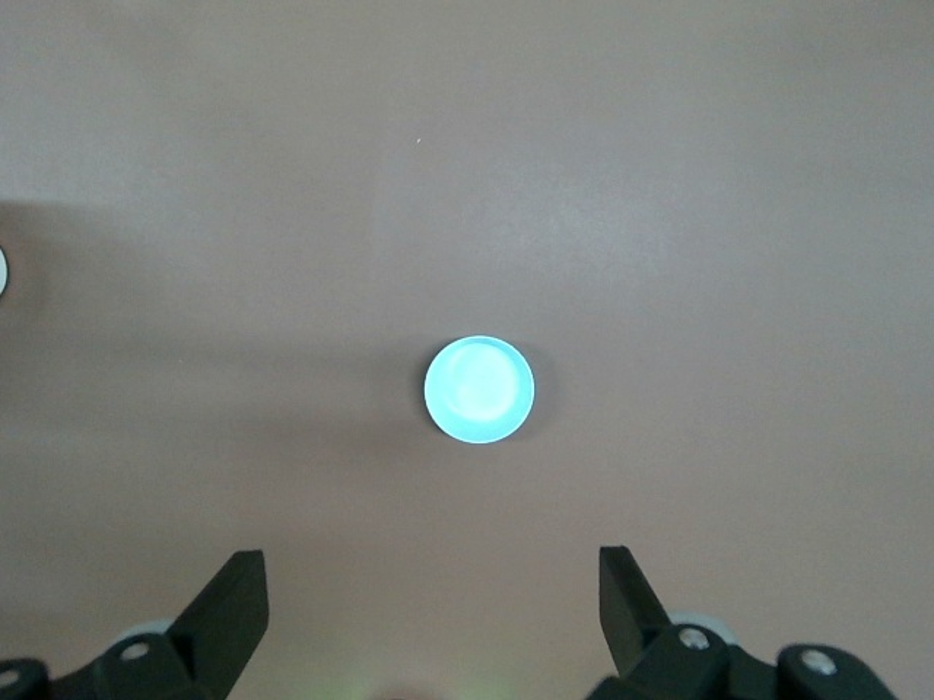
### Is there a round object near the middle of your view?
Yes, there is a round object near the middle.

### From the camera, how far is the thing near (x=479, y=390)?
Approx. 26 in.

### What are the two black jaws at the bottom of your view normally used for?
Gripping and holding objects

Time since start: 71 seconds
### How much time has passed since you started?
71 seconds have passed since the start.

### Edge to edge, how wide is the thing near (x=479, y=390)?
Approx. 5 in.

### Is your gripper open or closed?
It is open

